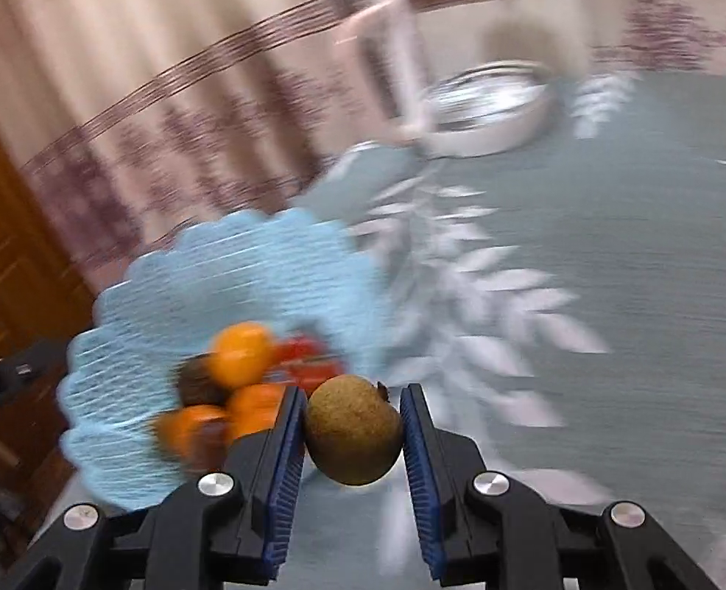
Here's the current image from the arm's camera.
From the camera's viewpoint, the closer of the brown kiwi at (352,429) and the basket at (181,276) is the brown kiwi.
From the camera's viewpoint, the closer of the point at (7,258) and the point at (436,455) is the point at (436,455).
From the camera's viewpoint, the closer of the point at (508,42) and the point at (431,128) is the point at (431,128).
From the camera's viewpoint, the closer of the point at (54,283) and the point at (241,493) is the point at (241,493).
In the real scene, the basket at (181,276) and the point at (436,455) are separated by 28.1cm, point to point.
The distance between the lens and the point at (525,107) is 36.6cm.
The direct distance between the brown kiwi at (352,429) and the point at (525,107) works out to 36.1cm.
